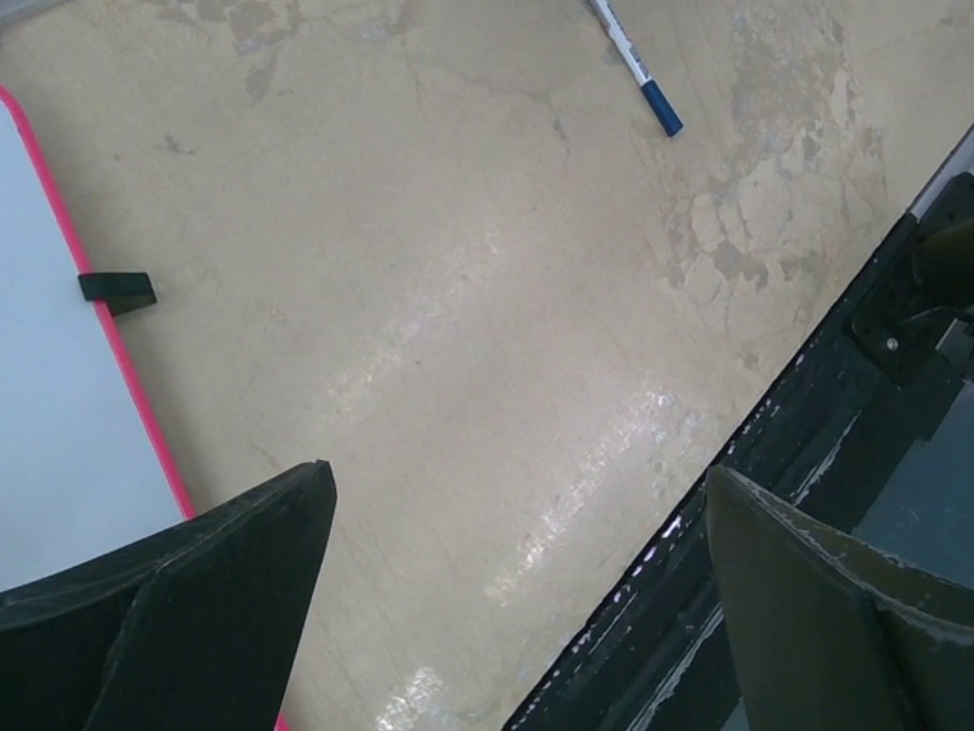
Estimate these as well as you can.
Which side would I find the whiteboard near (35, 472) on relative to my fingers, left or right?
left
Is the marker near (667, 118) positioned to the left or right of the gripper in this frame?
right
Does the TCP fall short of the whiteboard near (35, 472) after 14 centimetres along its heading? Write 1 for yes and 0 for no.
0
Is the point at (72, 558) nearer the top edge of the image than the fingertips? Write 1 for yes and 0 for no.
0
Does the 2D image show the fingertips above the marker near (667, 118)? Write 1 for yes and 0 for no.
0
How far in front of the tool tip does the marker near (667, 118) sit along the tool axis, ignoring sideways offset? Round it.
36 centimetres
